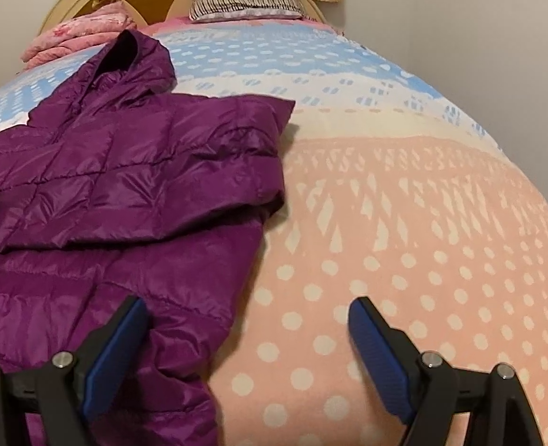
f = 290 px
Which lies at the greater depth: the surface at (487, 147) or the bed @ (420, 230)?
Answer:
surface at (487, 147)
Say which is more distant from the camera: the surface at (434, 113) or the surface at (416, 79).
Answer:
surface at (416, 79)
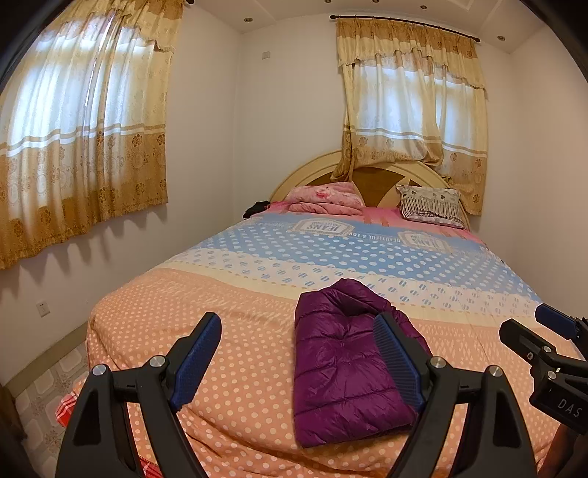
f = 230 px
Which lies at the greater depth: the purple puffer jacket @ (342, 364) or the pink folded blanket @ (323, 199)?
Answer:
pink folded blanket
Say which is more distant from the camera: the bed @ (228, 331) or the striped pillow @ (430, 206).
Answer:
striped pillow
